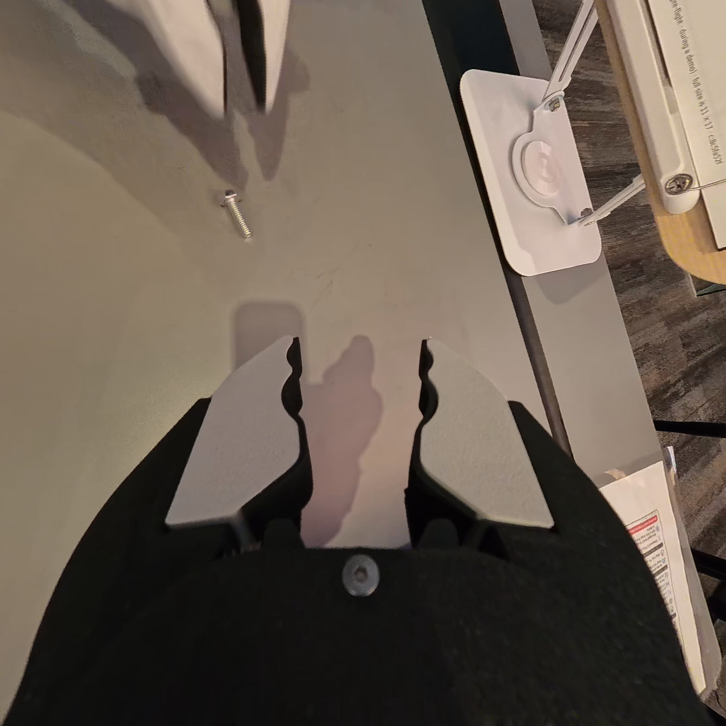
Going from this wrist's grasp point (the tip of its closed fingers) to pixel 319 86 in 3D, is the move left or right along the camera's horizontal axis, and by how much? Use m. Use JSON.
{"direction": "left", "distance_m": 0.036}

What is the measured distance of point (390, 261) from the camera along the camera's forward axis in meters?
0.269

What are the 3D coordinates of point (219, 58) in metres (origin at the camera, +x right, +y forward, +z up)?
(-0.058, 0.124, 0.124)

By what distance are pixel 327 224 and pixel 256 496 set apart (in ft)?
0.769

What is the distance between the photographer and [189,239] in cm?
21.0

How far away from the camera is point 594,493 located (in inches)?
2.59

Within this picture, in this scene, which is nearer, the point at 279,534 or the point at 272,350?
the point at 279,534

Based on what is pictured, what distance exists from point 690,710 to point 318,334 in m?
0.224

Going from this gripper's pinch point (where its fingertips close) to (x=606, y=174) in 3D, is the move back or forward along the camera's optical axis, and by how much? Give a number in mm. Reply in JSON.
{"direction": "forward", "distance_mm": 1550}

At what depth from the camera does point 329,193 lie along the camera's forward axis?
25.3 centimetres

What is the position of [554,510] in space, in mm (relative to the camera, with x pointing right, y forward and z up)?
(39, 63, -30)

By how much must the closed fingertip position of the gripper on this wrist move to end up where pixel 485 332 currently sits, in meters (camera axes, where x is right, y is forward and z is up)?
(0.122, 0.159, 0.021)

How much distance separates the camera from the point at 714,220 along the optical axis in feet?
0.623

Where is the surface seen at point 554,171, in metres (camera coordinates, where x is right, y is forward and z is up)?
(0.218, 0.346, 0.218)

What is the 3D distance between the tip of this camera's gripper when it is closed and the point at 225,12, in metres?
0.277

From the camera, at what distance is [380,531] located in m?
0.242

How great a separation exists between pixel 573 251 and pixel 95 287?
1.492ft

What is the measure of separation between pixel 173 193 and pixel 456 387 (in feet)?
0.761

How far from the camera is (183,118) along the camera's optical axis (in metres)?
0.216

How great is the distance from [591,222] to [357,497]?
15.09 inches

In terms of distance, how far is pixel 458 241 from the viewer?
0.300 meters

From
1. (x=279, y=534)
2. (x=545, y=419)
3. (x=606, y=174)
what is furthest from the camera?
(x=606, y=174)

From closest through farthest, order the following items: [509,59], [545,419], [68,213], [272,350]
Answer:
[272,350] → [68,213] → [545,419] → [509,59]

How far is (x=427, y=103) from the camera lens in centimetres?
30.1

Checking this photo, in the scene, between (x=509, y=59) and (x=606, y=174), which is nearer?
(x=509, y=59)

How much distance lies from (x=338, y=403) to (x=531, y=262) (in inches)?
10.36

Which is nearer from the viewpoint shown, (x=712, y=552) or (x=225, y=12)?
(x=225, y=12)
